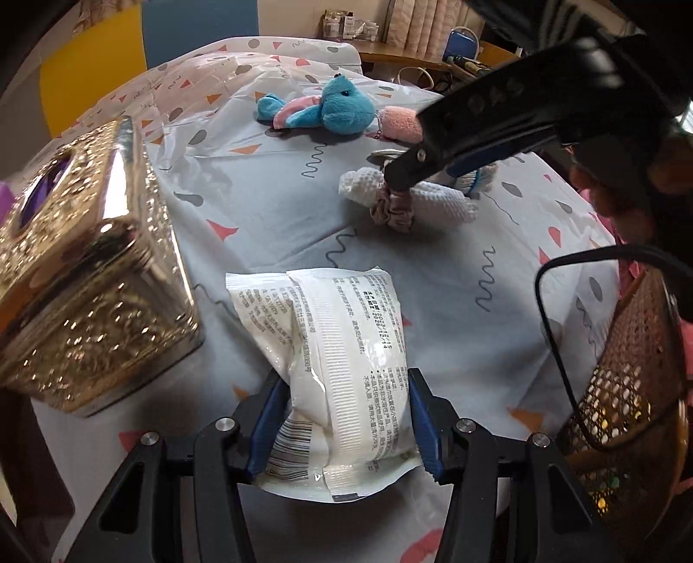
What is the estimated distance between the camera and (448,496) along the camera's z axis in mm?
113

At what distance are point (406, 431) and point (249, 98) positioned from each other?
0.426 metres

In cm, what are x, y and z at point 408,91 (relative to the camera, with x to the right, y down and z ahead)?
(13.2, -43.2, 40.6)

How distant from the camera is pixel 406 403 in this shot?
10.2cm

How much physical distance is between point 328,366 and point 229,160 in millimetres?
251

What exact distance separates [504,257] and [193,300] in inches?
9.84

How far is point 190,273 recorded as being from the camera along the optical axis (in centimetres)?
16.1

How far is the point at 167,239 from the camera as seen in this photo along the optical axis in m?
0.128

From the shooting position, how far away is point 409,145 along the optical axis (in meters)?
0.278

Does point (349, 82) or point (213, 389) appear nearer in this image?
point (213, 389)

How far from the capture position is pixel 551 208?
0.879 feet

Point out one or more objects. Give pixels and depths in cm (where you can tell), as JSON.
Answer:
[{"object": "gold embossed tissue box", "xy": [87, 269]}, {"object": "patterned tablecloth", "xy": [455, 277], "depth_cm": 18.9}, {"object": "white plastic packet", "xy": [333, 346], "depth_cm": 10.2}, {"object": "brown wicker basket", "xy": [627, 389]}]

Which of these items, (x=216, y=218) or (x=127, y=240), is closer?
(x=127, y=240)

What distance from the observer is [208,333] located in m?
0.147

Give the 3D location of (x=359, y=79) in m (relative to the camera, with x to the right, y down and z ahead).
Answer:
(0.033, -0.491, 0.433)

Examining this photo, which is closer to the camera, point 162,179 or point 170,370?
point 170,370

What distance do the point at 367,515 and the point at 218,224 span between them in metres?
0.223

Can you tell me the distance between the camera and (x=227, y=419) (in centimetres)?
7.6
